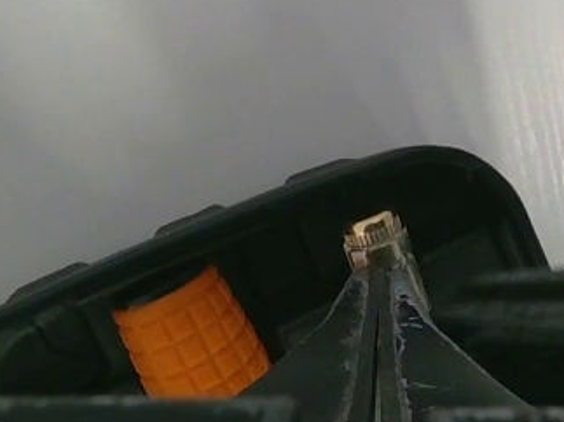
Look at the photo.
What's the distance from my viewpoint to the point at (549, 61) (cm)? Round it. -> Around 18 cm.
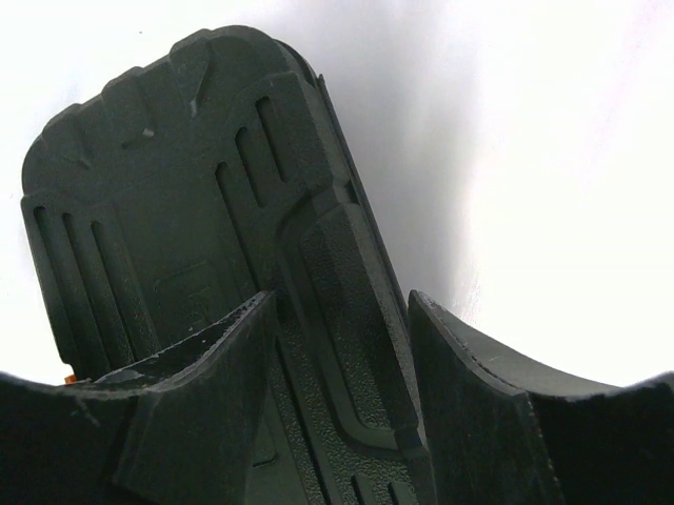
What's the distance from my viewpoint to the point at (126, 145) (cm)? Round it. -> Around 16 cm.
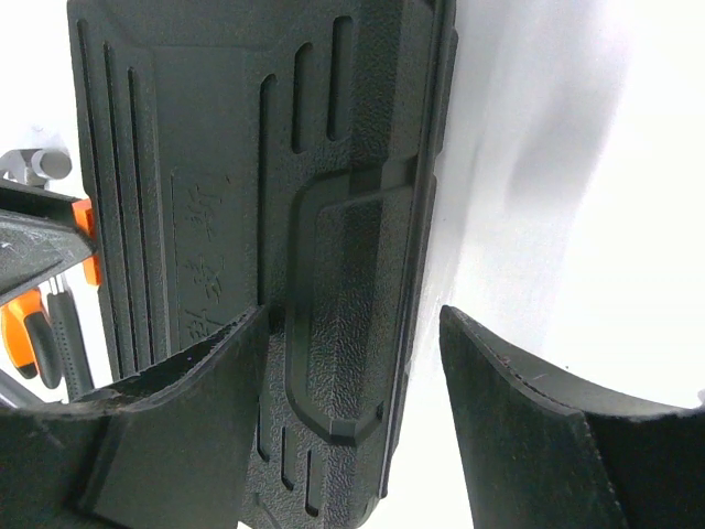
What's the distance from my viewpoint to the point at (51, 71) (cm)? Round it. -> Around 29 cm.
